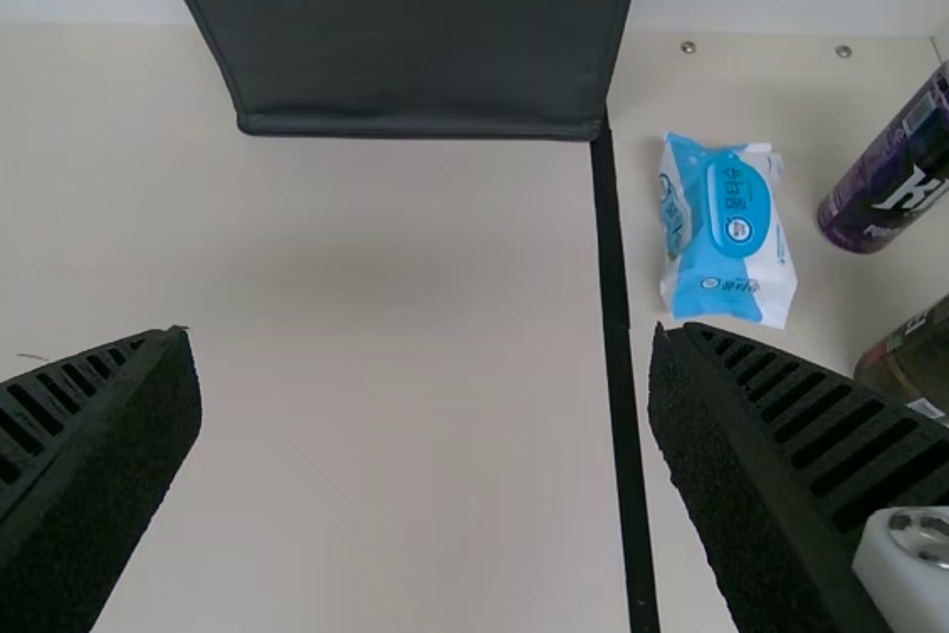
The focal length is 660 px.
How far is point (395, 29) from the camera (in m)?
0.45
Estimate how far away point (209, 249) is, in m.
0.49
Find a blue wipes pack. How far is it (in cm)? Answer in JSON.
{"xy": [729, 267], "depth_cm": 43.9}
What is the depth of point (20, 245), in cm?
49.3
